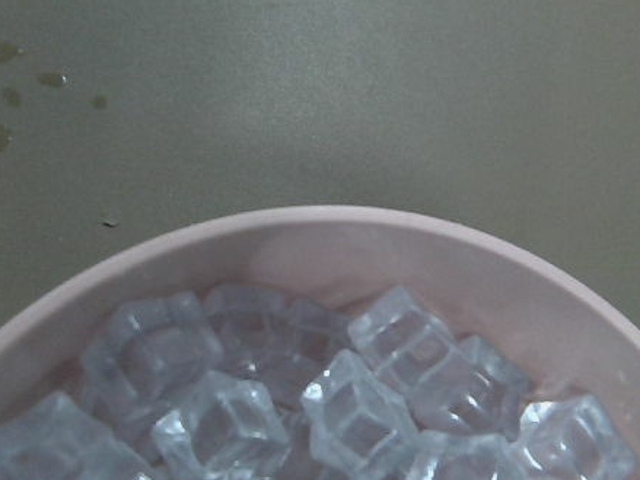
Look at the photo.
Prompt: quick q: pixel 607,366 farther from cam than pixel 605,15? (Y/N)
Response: N

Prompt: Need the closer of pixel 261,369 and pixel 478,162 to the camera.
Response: Looks like pixel 261,369.

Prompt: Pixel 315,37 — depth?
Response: 26.2 cm.

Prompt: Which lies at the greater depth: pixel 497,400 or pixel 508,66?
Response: Probably pixel 508,66.

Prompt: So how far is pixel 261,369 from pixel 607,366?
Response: Somewhere around 8.5 cm.

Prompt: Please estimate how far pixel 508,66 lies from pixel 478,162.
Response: Approximately 4.4 cm.

